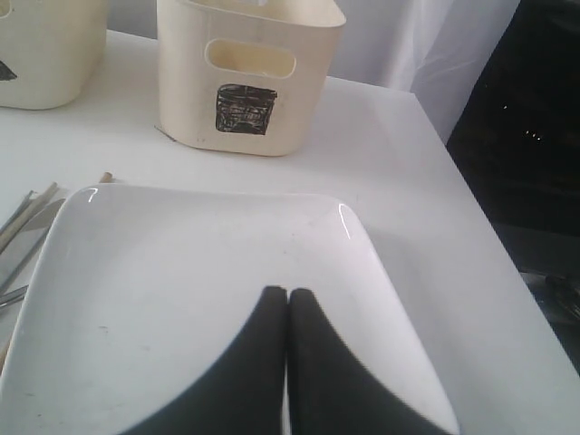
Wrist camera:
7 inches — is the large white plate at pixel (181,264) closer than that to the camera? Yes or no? no
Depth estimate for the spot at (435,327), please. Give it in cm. 35.7 centimetres
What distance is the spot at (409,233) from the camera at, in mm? 447 millimetres
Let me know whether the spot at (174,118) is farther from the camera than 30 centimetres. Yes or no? yes
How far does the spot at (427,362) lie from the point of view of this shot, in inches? 11.4 inches
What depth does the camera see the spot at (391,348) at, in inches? 12.3 inches
